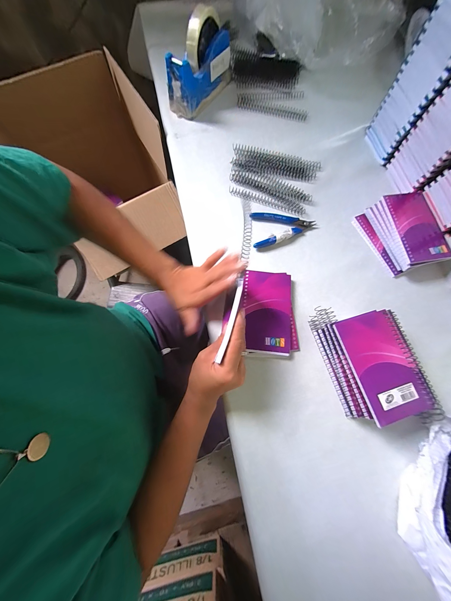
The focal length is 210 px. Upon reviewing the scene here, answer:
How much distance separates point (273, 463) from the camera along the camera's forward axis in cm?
29.3

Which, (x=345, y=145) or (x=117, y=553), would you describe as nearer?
(x=117, y=553)

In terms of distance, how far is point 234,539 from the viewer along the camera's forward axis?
753 mm

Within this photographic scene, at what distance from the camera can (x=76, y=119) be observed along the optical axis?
1.931 feet

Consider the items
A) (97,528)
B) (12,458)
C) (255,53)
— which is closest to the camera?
(12,458)

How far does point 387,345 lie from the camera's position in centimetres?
28.5

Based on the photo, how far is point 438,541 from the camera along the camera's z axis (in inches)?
8.86

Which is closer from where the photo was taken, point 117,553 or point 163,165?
point 117,553

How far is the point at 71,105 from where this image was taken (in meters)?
0.56

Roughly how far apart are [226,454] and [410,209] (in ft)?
3.68

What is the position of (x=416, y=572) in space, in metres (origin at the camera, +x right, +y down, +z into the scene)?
(0.239, 0.340, 0.265)

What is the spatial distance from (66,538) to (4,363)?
139 mm

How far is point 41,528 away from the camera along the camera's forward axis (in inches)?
5.75

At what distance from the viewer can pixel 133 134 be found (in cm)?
67.1

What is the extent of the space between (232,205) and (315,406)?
37.8 centimetres

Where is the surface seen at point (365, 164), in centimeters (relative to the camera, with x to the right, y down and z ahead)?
(29.4, -28.5, 44.6)

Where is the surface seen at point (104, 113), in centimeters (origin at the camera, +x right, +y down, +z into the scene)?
(-34.0, -52.4, 59.6)

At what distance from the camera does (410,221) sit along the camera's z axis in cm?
36.4

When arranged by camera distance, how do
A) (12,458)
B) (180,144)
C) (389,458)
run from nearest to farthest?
(12,458)
(389,458)
(180,144)

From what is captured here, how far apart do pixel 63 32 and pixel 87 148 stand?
0.34 metres

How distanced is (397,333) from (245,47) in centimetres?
71.6

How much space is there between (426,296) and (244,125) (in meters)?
0.49

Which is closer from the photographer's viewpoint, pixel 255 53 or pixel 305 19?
pixel 305 19
